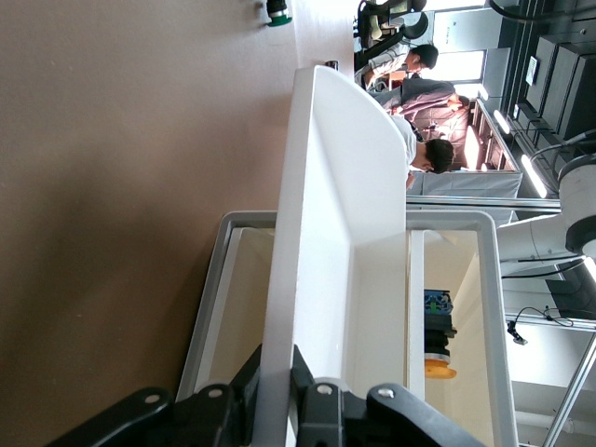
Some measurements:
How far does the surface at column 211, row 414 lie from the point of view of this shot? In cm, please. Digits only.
10.3
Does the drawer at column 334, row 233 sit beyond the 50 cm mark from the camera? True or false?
False
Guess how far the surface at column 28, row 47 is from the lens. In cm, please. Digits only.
19.7
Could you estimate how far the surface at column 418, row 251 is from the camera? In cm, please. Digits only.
35.5
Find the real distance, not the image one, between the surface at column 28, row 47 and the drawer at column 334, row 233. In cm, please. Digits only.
23.6
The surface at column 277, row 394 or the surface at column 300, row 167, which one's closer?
surface at column 277, row 394
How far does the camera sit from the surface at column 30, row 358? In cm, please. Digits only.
20.5
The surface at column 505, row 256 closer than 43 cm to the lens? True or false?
False
